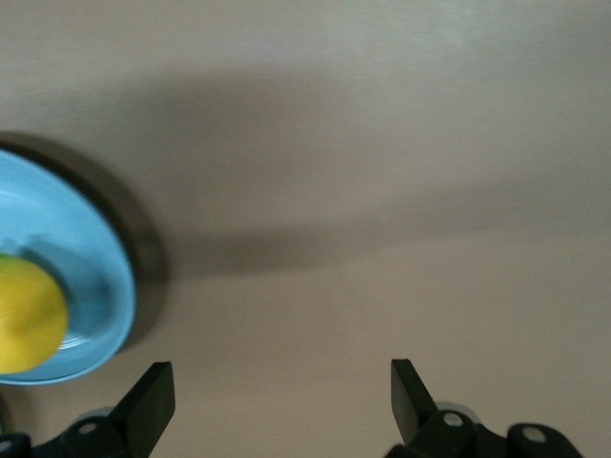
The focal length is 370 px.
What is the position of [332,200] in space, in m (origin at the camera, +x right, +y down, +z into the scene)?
(0.018, -0.021, 0.268)

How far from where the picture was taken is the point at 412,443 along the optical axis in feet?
0.300

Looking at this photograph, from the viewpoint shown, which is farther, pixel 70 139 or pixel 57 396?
pixel 57 396

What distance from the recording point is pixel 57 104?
239mm

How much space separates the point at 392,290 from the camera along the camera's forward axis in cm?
29.9

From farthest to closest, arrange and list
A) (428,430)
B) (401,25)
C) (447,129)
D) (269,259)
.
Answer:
(269,259) → (447,129) → (401,25) → (428,430)

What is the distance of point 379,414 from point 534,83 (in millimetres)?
308

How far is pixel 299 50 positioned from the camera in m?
0.227

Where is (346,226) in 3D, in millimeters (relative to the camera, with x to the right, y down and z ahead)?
(28, -3, 276)

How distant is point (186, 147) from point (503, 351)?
1.029 feet

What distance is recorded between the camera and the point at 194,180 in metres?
0.261

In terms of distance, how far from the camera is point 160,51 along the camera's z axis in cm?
22.7

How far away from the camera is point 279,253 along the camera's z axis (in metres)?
0.285

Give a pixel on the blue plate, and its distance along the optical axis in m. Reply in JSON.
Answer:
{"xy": [96, 262], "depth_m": 0.278}

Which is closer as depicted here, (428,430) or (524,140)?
(428,430)

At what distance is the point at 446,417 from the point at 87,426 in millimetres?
101

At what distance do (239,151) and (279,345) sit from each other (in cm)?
17.0

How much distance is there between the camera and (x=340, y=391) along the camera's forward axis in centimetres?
34.3
